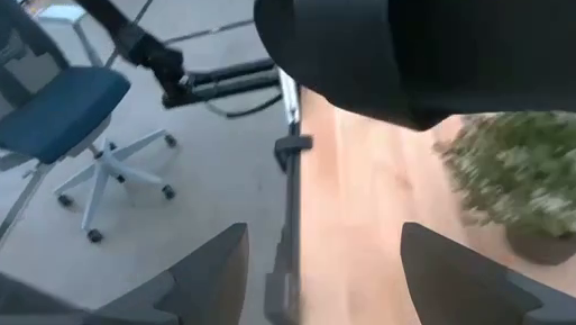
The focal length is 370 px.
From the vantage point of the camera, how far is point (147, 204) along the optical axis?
1829mm

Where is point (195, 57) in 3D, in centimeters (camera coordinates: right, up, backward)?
(-68.3, 77.5, -273.0)

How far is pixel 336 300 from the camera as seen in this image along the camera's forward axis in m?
0.40

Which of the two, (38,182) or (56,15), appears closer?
(56,15)

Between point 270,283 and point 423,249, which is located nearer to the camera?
point 423,249

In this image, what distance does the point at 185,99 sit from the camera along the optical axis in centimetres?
74.6

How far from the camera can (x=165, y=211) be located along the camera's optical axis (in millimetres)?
1760

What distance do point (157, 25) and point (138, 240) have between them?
2304 mm

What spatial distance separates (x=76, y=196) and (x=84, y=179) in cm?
15.4

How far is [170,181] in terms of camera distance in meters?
1.89

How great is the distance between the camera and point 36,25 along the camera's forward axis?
171.2 cm

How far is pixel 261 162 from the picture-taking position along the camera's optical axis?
5.932 feet

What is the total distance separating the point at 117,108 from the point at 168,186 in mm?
1041

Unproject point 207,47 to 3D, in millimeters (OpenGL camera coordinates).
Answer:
(-610, 865, -2778)

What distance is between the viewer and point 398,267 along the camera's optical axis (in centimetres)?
40.9

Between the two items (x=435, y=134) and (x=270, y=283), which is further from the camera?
(x=435, y=134)

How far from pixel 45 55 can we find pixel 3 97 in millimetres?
273

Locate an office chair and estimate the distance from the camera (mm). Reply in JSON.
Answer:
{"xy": [52, 114], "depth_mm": 1567}
